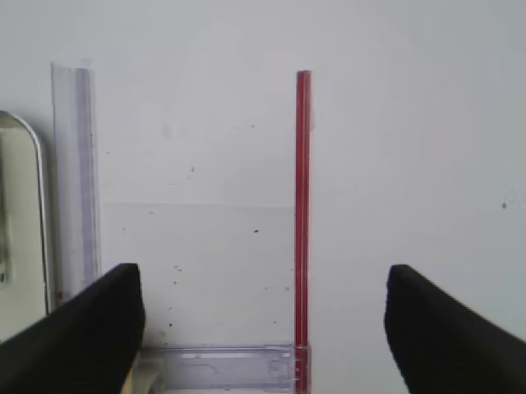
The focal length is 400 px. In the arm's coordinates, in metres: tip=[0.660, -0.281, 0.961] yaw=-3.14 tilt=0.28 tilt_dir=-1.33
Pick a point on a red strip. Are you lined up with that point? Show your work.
Red strip: at (303, 206)
Spot straight below the gripper: (279, 202)
Gap right in the picture ≈ 0.018 m
Gap up in the picture ≈ -0.003 m
Picture right, in the arm's axes = (cos(yaw), sin(yaw)) = (cos(-3.14), sin(-3.14)) = (-1.000, -0.002)
Picture up, in the arm's axes = (-sin(yaw), cos(yaw)) = (0.002, -1.000)
Move = gap right × picture right + gap up × picture up = 0.018 × (-1.000, -0.002) + (-0.003) × (0.002, -1.000) = (-0.018, 0.003) m
Target = tip + move = (0.660, -0.281) + (-0.018, 0.003) = (0.642, -0.278) m
Distance to move = √((-0.018)² + 0.003²) = 0.018 m
Lined up (within 0.02 m)? 0.018 < 0.02, so yes
